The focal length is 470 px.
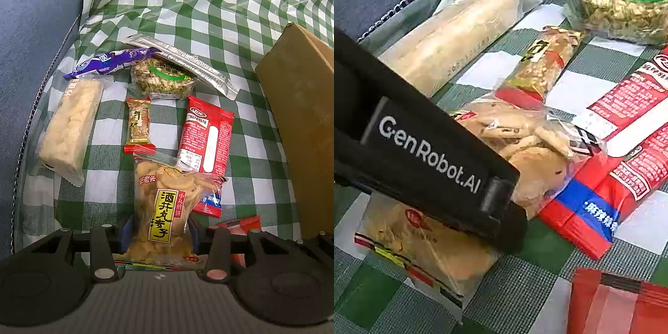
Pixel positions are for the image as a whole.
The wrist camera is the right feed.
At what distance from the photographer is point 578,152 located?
0.191m

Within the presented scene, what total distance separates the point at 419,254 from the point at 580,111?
0.122 m

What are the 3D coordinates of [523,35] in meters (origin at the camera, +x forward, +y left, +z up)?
(0.297, -0.011, 0.085)

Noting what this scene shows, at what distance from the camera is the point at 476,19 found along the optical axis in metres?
0.287

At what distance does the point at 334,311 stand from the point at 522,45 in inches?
7.38

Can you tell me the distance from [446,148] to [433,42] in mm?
189

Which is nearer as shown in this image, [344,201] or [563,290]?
[563,290]

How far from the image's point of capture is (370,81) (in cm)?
8.1

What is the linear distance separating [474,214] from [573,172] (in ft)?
0.279

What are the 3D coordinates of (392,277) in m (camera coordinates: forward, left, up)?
(0.204, 0.051, -0.047)

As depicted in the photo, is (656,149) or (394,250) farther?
(656,149)

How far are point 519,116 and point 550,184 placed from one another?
3.0 cm

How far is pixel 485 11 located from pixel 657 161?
157mm

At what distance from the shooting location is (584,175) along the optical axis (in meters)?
0.201

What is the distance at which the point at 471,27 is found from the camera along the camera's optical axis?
0.936 feet

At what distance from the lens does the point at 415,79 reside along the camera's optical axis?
265 mm

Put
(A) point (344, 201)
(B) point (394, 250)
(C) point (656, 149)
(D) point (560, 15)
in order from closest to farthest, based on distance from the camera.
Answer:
(B) point (394, 250) → (C) point (656, 149) → (A) point (344, 201) → (D) point (560, 15)

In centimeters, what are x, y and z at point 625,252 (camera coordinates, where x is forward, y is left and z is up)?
(18.4, -5.1, -3.5)

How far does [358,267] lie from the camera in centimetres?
21.3

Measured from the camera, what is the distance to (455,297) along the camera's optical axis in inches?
6.25

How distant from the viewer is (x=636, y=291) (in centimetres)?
14.4

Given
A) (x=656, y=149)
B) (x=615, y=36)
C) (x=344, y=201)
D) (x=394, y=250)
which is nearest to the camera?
(x=394, y=250)

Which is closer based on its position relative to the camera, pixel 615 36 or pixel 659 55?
pixel 659 55
